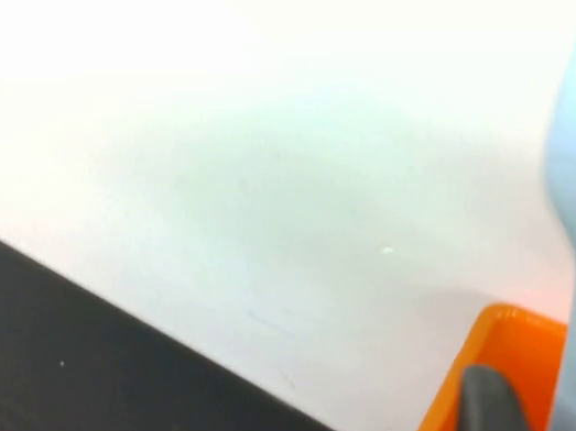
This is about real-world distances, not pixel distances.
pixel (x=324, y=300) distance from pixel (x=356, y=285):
2 cm.
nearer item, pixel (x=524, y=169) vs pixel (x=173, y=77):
Pixel (x=524, y=169).
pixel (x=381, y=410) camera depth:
29 cm.
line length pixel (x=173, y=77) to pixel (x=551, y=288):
17 cm.
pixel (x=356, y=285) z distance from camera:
27 cm.
